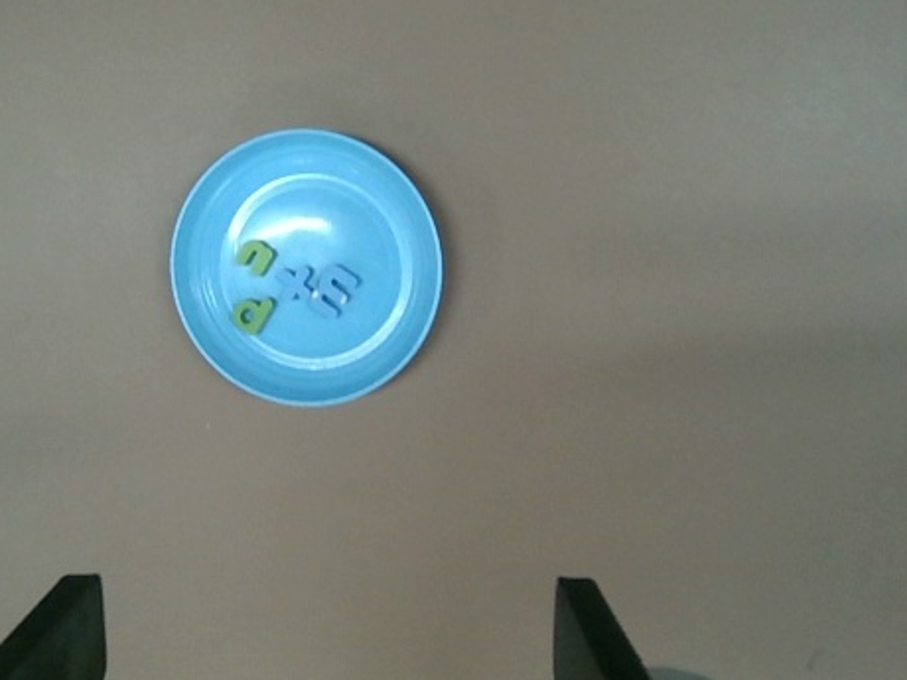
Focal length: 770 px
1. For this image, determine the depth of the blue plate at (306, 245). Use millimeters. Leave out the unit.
569
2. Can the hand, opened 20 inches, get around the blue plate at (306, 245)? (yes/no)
yes
